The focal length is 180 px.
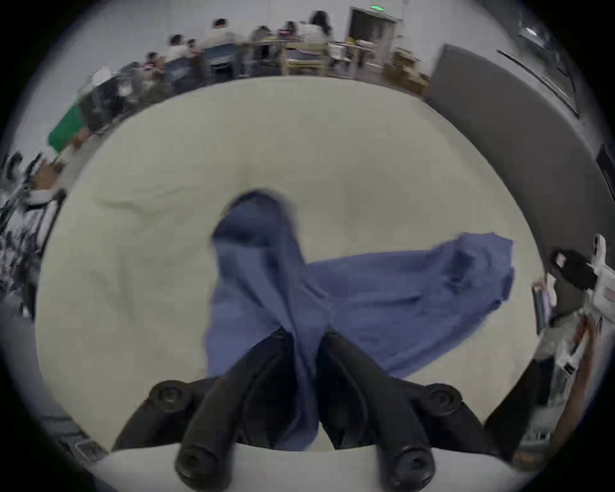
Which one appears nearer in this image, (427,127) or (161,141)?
(161,141)

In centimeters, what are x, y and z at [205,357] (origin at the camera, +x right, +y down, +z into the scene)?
(-12.0, 13.1, 16.8)

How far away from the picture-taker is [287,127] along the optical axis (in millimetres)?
386

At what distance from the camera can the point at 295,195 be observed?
0.283 metres

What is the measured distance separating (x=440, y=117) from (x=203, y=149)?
121.2cm

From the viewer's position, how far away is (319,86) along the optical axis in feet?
2.018

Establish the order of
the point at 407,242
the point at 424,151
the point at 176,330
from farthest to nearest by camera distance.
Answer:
the point at 424,151
the point at 407,242
the point at 176,330

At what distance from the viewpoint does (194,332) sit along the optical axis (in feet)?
0.588

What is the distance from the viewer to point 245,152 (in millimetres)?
327

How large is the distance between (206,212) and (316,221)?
171 millimetres

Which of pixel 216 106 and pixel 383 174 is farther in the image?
pixel 216 106

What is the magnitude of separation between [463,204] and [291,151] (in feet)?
1.405

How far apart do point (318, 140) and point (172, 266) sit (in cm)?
37.9

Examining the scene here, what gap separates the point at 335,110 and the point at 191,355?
27.00 inches

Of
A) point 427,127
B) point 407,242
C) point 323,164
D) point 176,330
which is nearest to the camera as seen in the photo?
point 176,330

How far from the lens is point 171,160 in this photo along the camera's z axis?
0.312m

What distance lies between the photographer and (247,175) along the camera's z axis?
0.974 ft

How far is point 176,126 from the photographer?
39.4cm

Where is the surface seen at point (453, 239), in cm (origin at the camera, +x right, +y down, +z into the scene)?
(27.8, -1.4, 27.8)

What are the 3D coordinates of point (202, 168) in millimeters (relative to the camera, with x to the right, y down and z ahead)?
(-208, -156, 301)

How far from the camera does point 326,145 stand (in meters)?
0.360

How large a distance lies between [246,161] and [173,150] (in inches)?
9.08

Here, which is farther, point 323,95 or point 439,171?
point 323,95
